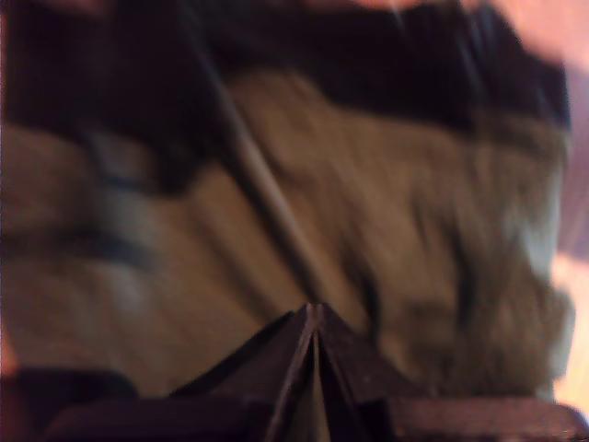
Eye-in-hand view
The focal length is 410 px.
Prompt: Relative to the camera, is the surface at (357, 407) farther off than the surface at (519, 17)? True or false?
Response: false

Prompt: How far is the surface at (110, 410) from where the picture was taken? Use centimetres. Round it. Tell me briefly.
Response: 6 centimeters from the camera.

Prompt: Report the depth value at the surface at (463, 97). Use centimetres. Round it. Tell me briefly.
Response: 20 centimeters.

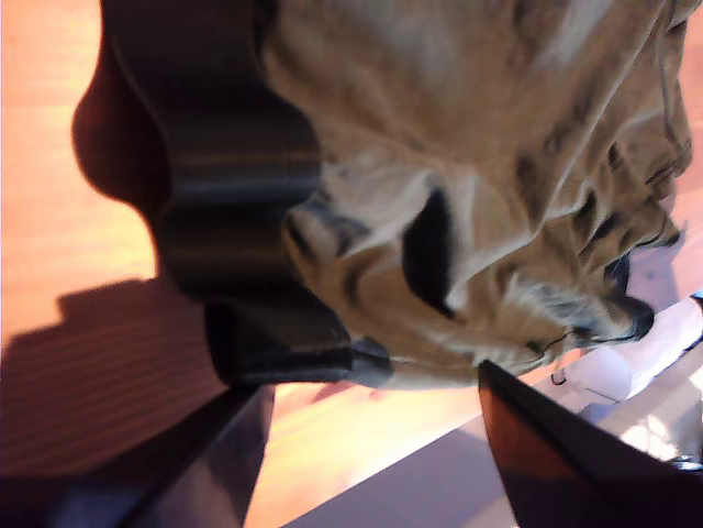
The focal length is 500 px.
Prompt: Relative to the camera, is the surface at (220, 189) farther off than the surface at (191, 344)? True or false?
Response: false

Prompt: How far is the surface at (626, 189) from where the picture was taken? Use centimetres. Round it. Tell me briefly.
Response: 27 centimeters from the camera.

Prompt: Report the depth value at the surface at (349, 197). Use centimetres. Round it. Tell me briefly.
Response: 15 centimeters.

